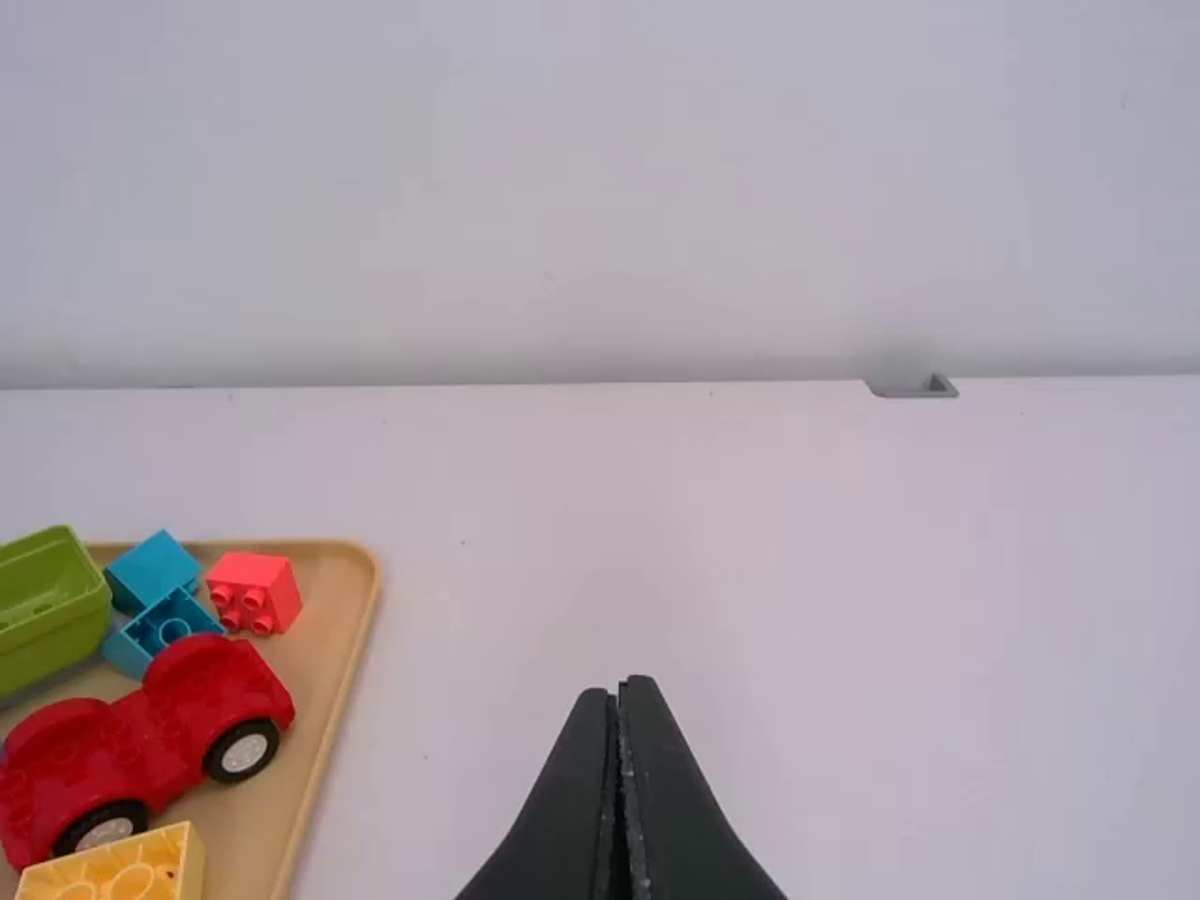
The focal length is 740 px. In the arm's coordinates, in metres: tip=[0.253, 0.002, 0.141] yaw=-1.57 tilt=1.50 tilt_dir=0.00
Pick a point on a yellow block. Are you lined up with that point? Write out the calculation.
Yellow block: pixel (113, 870)
Spot straight below the gripper: below the picture
Error right in the picture ≈ -0.164 m
Error up in the picture ≈ 0.071 m
Picture right, in the arm's axes = (cos(yaw), sin(yaw)) = (cos(-1.57), sin(-1.57)) = (0.001, -1.000)
Picture up, in the arm's axes = (-sin(yaw), cos(yaw)) = (1.000, 0.001)
Move = error right × picture right + error up × picture up = -0.164 × (0.001, -1.000) + 0.071 × (1.000, 0.001) = (0.071, 0.164) m
New position = tip + move = (0.253, 0.002) + (0.071, 0.164) = (0.324, 0.166) m
Distance to move = √(0.071² + 0.164²) = 0.179 m
Lined up (within 0.02 m)? 0.179 ≥ 0.02, so no
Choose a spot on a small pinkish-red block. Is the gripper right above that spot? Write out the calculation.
Small pinkish-red block: pixel (252, 593)
Spot straight below the gripper: below the picture
Error right in the picture ≈ -0.167 m
Error up in the picture ≈ 0.189 m
Picture right, in the arm's axes = (cos(yaw), sin(yaw)) = (cos(-1.57), sin(-1.57)) = (0.001, -1.000)
Picture up, in the arm's axes = (-sin(yaw), cos(yaw)) = (1.000, 0.001)
Move = error right × picture right + error up × picture up = -0.167 × (0.001, -1.000) + 0.189 × (1.000, 0.001) = (0.189, 0.167) m
New position = tip + move = (0.253, 0.002) + (0.189, 0.167) = (0.442, 0.169) m
Distance to move = √(0.189² + 0.167²) = 0.252 m
Lined up (within 0.02 m)? 0.252 ≥ 0.02, so no
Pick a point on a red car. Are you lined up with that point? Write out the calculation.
Red car: pixel (160, 735)
Spot straight below the gripper: below the picture
Error right in the picture ≈ -0.172 m
Error up in the picture ≈ 0.116 m
Picture right, in the arm's axes = (cos(yaw), sin(yaw)) = (cos(-1.57), sin(-1.57)) = (0.001, -1.000)
Picture up, in the arm's axes = (-sin(yaw), cos(yaw)) = (1.000, 0.001)
Move = error right × picture right + error up × picture up = -0.172 × (0.001, -1.000) + 0.116 × (1.000, 0.001) = (0.116, 0.172) m
New position = tip + move = (0.253, 0.002) + (0.116, 0.172) = (0.369, 0.174) m
Distance to move = √(0.116² + 0.172²) = 0.207 m
Lined up (within 0.02 m)? 0.207 ≥ 0.02, so no
